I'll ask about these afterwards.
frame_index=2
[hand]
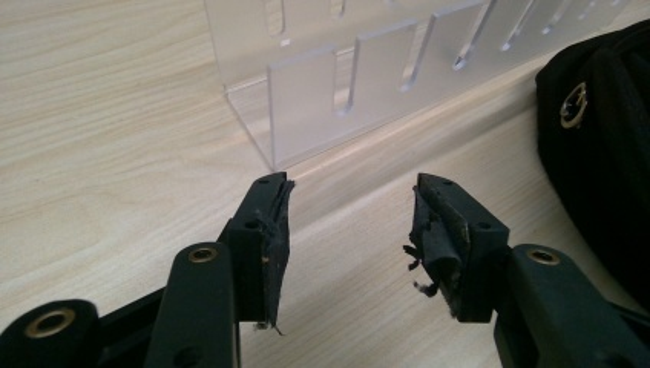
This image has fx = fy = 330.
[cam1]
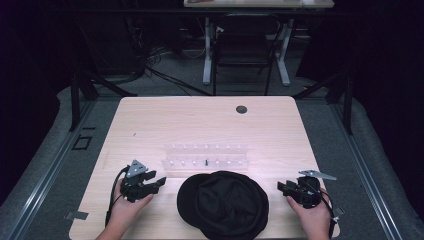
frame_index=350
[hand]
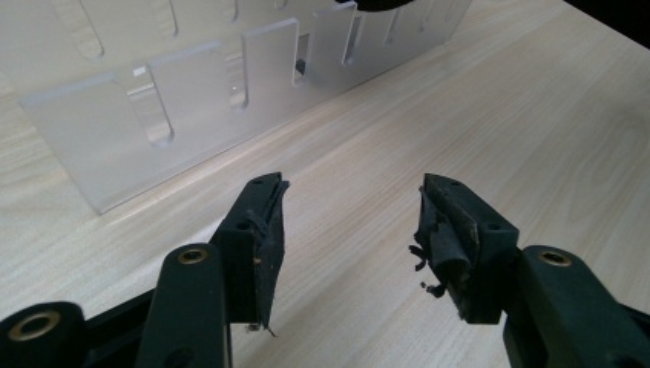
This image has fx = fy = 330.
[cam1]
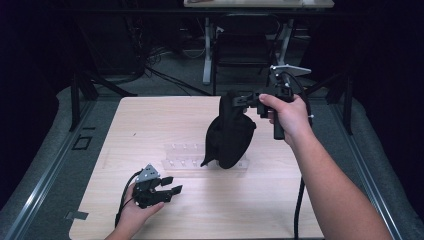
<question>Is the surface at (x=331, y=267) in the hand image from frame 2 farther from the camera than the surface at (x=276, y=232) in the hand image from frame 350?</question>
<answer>Yes.</answer>
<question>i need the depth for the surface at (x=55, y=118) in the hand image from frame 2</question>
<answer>178 millimetres.</answer>
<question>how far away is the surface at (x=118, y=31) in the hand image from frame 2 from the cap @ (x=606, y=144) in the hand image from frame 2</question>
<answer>290 millimetres.</answer>
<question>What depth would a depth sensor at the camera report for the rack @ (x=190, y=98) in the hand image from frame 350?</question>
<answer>138 millimetres.</answer>
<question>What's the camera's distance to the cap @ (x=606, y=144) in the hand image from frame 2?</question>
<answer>158 millimetres.</answer>
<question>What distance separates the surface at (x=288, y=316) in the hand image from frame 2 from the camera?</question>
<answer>134 millimetres.</answer>
